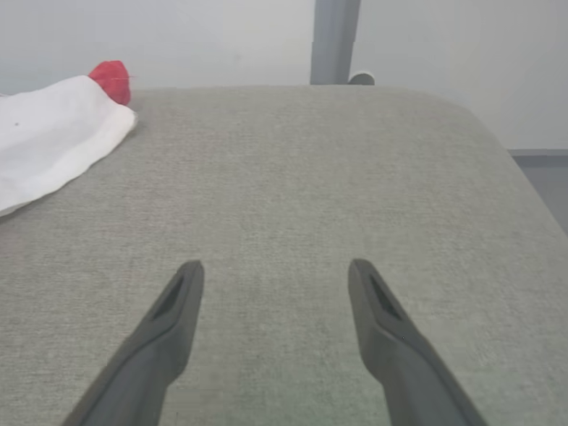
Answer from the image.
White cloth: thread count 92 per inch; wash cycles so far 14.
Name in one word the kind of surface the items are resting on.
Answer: Table
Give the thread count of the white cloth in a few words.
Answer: 92 per inch
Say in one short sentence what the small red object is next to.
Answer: The red object is next to the white cloth.
Roughly how far is the cloth at (16,137) from the surface at (50,103) in the actual scene? Measure in m. Format: JSON
Answer: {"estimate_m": 0.041}
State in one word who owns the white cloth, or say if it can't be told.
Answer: Unknown
From this vantage point, how far off is the surface at (123,24)? Measure in m. Format: JSON
Answer: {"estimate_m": 0.455}
